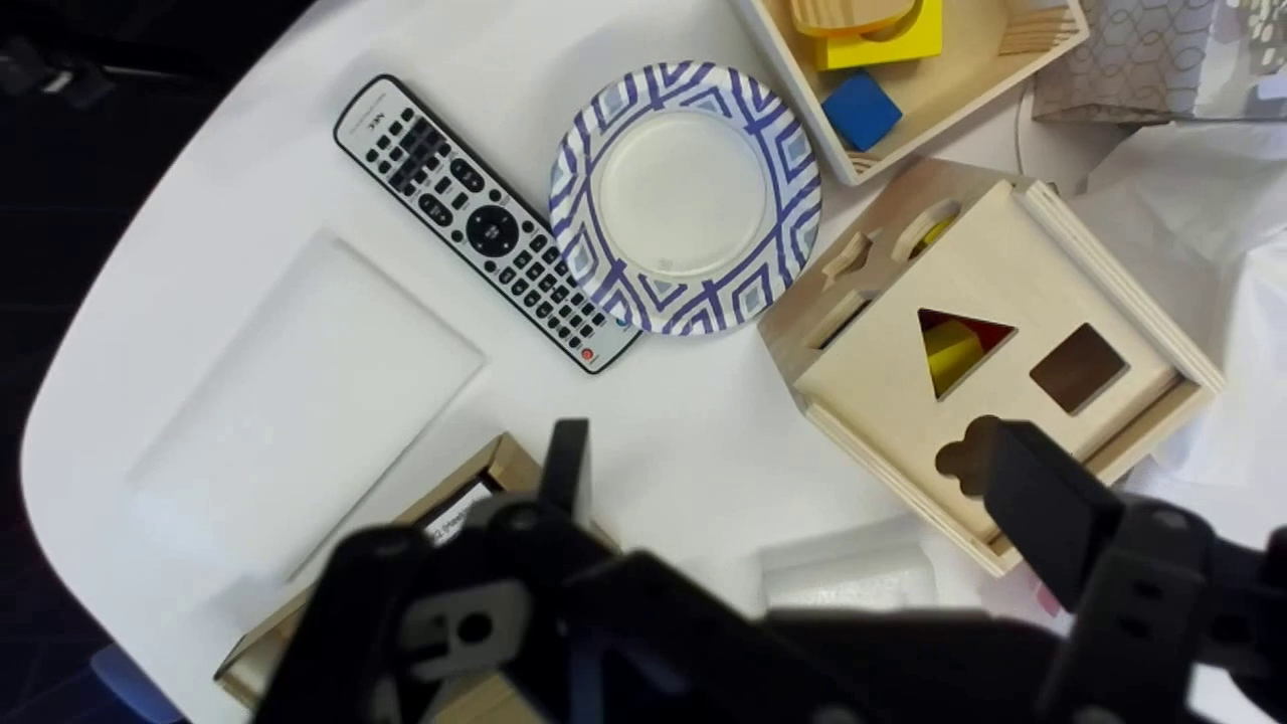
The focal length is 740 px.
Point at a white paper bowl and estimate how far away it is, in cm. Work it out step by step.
Location: (685, 191)
Edges: (675, 63), (695, 334)
Size in pixels = √((695 - 675)² + (334 - 63)²) = 272 px
Real size ≈ 14.8 cm
Distance = focal length × real size / size in pixels = 740 × 14.8 / 272 = 40.3 cm
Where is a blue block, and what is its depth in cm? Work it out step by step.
Location: (861, 108)
Edges: (837, 87), (883, 138)
Size in pixels = √((883 - 837)² + (138 - 87)²) = 69 px
Real size ≈ 3.7 cm
Distance = focal length × real size / size in pixels = 740 × 3.7 / 69 = 39.7 cm
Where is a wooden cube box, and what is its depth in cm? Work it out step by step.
Location: (875, 387)
Edges: (863, 465), (1100, 243)
Size in pixels = √((1100 - 863)² + (465 - 243)²) = 325 px
Real size ≈ 14.2 cm
Distance = focal length × real size / size in pixels = 740 × 14.2 / 325 = 32.3 cm
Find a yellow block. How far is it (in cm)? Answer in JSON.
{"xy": [919, 45], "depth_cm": 38.6}
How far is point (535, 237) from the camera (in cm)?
41.9
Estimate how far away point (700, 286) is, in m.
0.440
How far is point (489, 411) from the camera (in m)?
0.476
